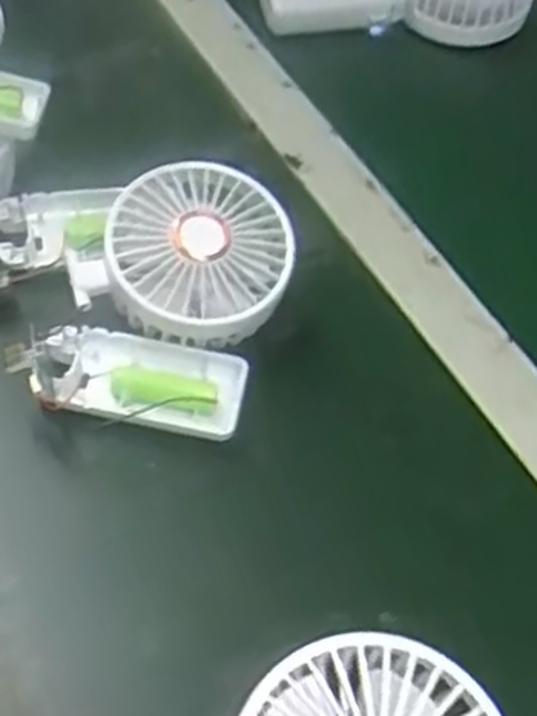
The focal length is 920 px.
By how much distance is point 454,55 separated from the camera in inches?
26.46

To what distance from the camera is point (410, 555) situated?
39.4 cm

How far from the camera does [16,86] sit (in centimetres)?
47.8

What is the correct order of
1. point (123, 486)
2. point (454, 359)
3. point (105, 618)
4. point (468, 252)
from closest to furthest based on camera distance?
point (105, 618), point (123, 486), point (454, 359), point (468, 252)

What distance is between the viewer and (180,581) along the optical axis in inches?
14.57

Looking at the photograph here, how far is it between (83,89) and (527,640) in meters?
0.413

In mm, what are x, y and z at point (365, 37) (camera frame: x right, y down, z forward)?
(65, -219, 671)

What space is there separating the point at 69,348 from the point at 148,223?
0.230ft

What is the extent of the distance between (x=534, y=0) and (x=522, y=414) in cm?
36.4

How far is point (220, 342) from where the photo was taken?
439mm

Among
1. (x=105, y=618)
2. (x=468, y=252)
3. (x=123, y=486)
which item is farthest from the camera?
(x=468, y=252)

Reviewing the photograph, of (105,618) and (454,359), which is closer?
(105,618)

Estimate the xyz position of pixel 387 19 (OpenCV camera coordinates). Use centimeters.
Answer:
(7.9, -23.0, 67.0)

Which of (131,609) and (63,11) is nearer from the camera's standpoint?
(131,609)

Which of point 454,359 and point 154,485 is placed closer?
point 154,485

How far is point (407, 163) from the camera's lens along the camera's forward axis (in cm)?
65.4

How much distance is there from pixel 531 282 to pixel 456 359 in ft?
0.681

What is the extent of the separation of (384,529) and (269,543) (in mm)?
51

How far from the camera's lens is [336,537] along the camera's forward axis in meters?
0.395

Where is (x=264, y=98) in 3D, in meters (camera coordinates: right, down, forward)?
(-0.004, -0.158, 0.591)

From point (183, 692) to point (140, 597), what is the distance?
0.043 metres

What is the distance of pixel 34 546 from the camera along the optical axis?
375mm

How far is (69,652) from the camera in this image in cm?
34.4
